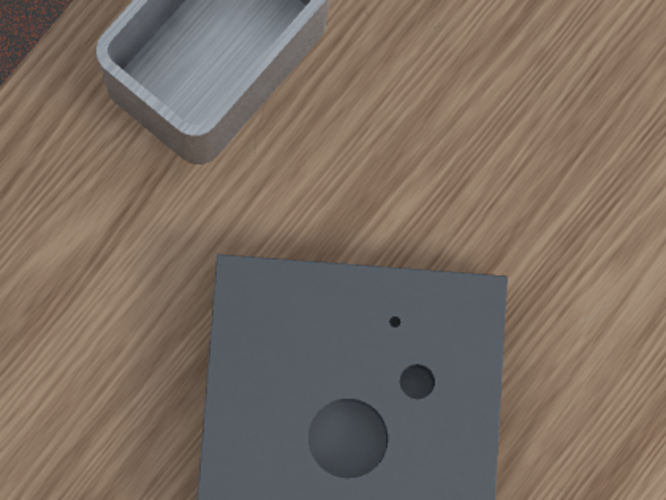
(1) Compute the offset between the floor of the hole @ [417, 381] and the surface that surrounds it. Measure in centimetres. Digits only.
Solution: 1
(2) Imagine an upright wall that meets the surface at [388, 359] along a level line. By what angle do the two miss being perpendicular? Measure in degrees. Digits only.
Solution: 0
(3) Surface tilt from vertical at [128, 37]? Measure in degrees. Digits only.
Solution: 0
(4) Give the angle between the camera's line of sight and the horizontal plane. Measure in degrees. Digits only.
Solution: 77
